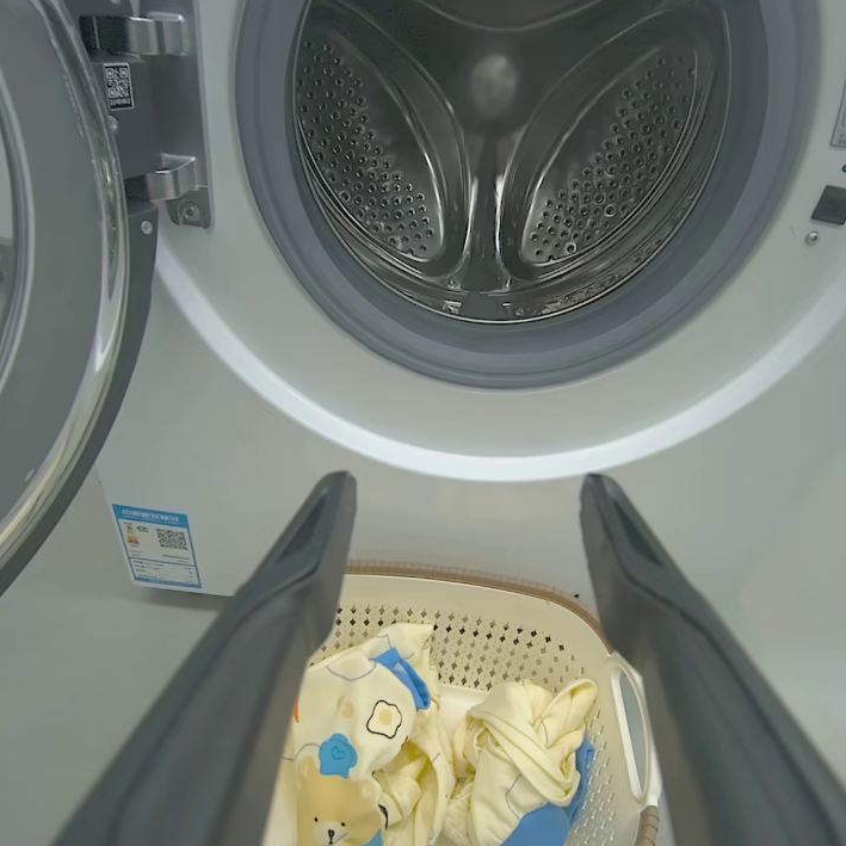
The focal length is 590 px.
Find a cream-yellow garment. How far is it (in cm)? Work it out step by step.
Pixel: (520, 730)
Edge pixels: (454, 756), (575, 768)
Apparent span = sqrt((575 - 454)**2 + (768 - 756)**2) = 122 px
Physical span ~ 9.1 cm
Depth = focal length * physical span / apparent span = 590 * 9.1 / 122 = 44.0 cm
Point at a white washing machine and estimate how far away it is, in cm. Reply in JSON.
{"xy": [557, 241], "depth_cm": 41.3}
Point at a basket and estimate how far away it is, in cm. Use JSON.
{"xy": [516, 635], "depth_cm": 51.4}
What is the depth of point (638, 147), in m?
0.368
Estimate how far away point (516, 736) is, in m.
0.419
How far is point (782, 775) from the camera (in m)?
0.056
